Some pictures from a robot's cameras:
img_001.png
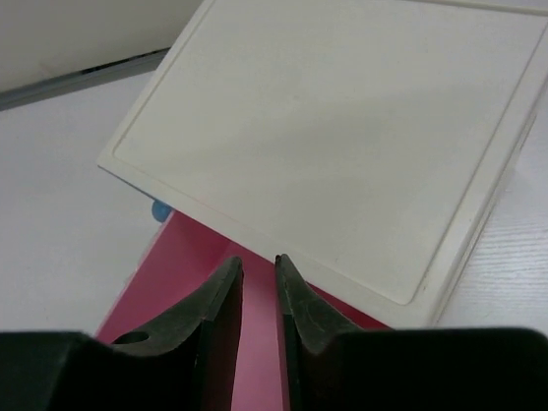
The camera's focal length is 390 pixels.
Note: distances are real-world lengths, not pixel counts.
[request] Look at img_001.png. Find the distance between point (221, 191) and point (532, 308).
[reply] Somewhere around 23.8 cm.
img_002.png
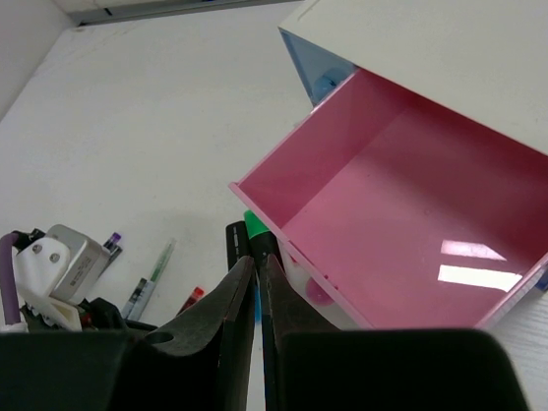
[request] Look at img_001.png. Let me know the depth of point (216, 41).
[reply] 26.4 cm or so.
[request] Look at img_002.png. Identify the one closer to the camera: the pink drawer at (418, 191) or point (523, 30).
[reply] Going with point (523, 30).
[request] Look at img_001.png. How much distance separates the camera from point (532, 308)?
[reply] Looks like 27.6 cm.
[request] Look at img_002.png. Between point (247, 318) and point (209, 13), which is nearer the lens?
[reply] Point (247, 318).
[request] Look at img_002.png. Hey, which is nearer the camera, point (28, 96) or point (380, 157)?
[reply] I'd say point (380, 157).
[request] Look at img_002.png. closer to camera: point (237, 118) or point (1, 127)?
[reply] Point (237, 118), I think.
